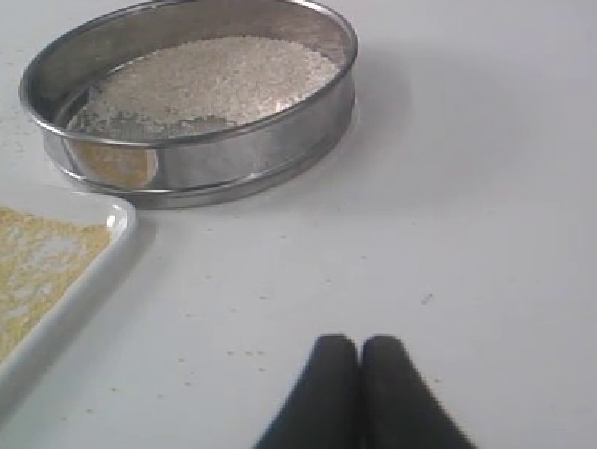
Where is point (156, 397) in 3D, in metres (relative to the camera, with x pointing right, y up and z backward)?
(-0.060, -0.074, -0.332)

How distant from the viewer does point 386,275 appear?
14.77 inches

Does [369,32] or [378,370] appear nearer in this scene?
[378,370]

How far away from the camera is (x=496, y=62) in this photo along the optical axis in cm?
54.0

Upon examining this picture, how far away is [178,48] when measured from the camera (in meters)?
0.574

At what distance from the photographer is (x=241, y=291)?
377mm

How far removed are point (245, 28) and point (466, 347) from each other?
33.5 centimetres

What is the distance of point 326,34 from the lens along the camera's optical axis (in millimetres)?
531

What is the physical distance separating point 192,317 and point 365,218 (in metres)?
0.109

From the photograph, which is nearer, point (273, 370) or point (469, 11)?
point (273, 370)

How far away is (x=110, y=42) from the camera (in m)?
0.549

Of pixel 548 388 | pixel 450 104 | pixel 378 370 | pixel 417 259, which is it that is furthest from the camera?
pixel 450 104

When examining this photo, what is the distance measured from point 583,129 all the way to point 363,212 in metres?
0.157

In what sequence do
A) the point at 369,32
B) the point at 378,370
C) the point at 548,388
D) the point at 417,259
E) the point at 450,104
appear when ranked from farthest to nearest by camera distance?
1. the point at 369,32
2. the point at 450,104
3. the point at 417,259
4. the point at 548,388
5. the point at 378,370

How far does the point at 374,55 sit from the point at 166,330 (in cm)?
29.3

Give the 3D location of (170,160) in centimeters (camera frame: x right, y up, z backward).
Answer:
(-6.9, 3.5, -41.4)

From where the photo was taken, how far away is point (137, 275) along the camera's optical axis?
0.395 meters

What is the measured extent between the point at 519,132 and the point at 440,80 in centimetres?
8.5

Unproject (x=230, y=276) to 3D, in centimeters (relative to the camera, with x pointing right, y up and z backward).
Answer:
(-3.4, -2.6, -38.7)

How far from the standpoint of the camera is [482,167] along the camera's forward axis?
1.435ft

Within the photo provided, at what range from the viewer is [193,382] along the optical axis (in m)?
0.337

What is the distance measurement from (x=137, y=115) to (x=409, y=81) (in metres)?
0.189

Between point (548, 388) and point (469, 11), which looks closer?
point (548, 388)
